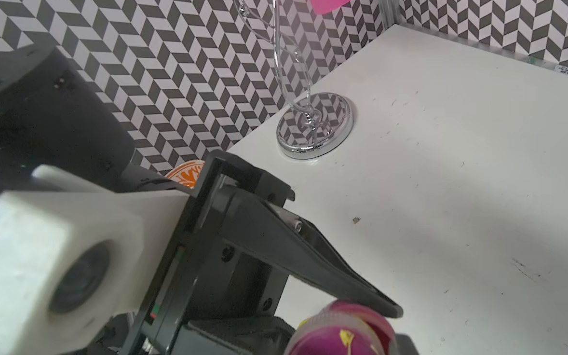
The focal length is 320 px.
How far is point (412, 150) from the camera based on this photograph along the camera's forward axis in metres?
0.478

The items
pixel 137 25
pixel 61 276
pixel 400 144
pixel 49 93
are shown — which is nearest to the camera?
pixel 61 276

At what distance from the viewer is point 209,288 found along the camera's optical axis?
0.480 ft

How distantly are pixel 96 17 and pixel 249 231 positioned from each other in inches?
20.66

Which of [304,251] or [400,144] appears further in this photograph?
[400,144]

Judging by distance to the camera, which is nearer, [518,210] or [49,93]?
[49,93]

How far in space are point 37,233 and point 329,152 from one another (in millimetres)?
490

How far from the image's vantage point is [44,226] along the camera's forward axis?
79 millimetres

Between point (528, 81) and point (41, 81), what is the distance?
23.91 inches

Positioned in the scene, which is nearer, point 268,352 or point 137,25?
point 268,352

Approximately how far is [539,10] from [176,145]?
25.94 inches

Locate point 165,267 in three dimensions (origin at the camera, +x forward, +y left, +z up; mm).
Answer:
(150, 52, -38)

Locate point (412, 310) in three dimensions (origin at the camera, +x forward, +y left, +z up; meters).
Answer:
(0.340, -0.142, -0.135)

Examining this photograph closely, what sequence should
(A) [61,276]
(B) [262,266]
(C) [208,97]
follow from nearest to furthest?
(A) [61,276] → (B) [262,266] → (C) [208,97]

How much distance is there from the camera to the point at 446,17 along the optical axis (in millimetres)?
607

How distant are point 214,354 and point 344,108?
1.646 feet

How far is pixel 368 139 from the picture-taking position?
528 millimetres

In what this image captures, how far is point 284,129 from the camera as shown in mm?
598

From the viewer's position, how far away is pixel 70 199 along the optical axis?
0.289 ft

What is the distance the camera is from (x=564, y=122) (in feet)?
1.349

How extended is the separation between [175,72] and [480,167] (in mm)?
523

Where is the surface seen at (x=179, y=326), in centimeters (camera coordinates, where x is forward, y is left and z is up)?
(13.7, 4.2, -5.7)

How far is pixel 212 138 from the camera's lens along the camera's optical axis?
69.9cm
